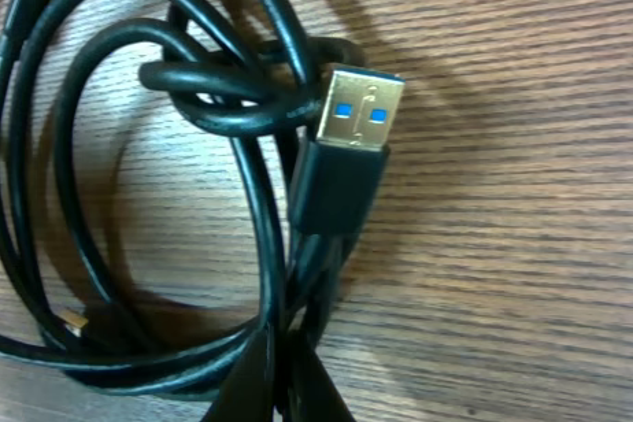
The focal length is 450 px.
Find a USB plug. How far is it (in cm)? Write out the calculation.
Location: (344, 156)
Endpoints: (323, 233), (366, 70)
Size in the image = √((366 - 323)² + (233 - 70)²) = 169 px
Real size ≈ 3.0 cm
Distance from the camera = focal length × real size / size in the image = 450 × 3.0 / 169 = 8.0 cm
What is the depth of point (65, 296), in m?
0.161
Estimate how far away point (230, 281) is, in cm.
13.2
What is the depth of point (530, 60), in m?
0.094
